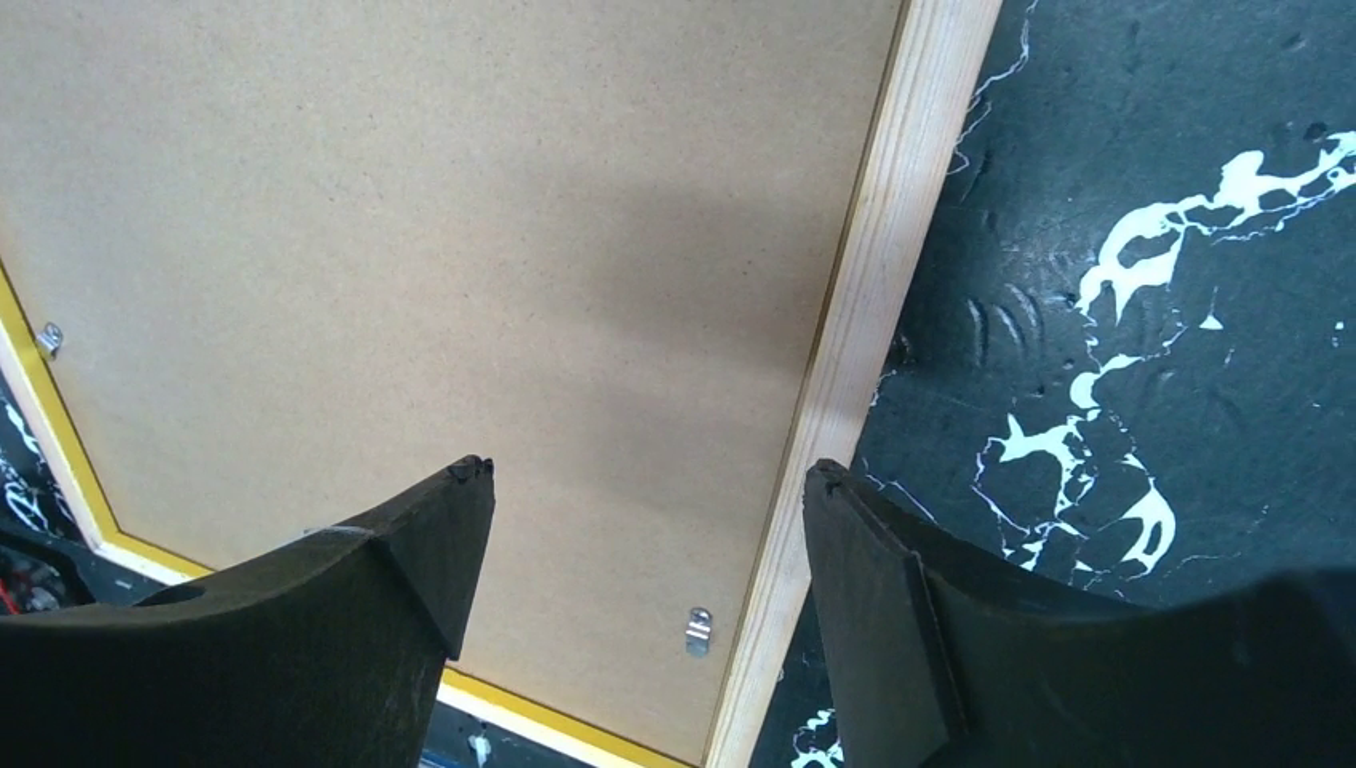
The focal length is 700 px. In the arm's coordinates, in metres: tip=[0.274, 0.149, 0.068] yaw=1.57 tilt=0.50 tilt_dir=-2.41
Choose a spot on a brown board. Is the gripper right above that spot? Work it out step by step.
Brown board: at (411, 232)
Spot straight below the gripper: (709, 375)
Error right in the picture ≈ -0.089 m
Error up in the picture ≈ 0.032 m
Picture right, in the arm's axes = (cos(yaw), sin(yaw)) = (cos(1.57), sin(1.57)) = (0.001, 1.000)
Picture up, in the arm's axes = (-sin(yaw), cos(yaw)) = (-1.000, 0.001)
Move = error right × picture right + error up × picture up = -0.089 × (0.001, 1.000) + 0.032 × (-1.000, 0.001) = (-0.032, -0.089) m
New position = tip + move = (0.274, 0.149) + (-0.032, -0.089) = (0.242, 0.060) m
Length of the move = √((-0.032)² + (-0.089)²) = 0.095 m
Lined up (within 0.02 m)? 0.095 ≥ 0.02, so no
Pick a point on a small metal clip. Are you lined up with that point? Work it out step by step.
Small metal clip: at (699, 620)
Spot straight below the gripper: (709, 375)
Error right in the picture ≈ -0.002 m
Error up in the picture ≈ -0.096 m
Picture right, in the arm's axes = (cos(yaw), sin(yaw)) = (cos(1.57), sin(1.57)) = (0.001, 1.000)
Picture up, in the arm's axes = (-sin(yaw), cos(yaw)) = (-1.000, 0.001)
Move = error right × picture right + error up × picture up = -0.002 × (0.001, 1.000) + (-0.096) × (-1.000, 0.001) = (0.096, -0.002) m
New position = tip + move = (0.274, 0.149) + (0.096, -0.002) = (0.370, 0.147) m
Length of the move = √(0.096² + (-0.002)²) = 0.096 m
Lined up (within 0.02 m)? 0.096 ≥ 0.02, so no
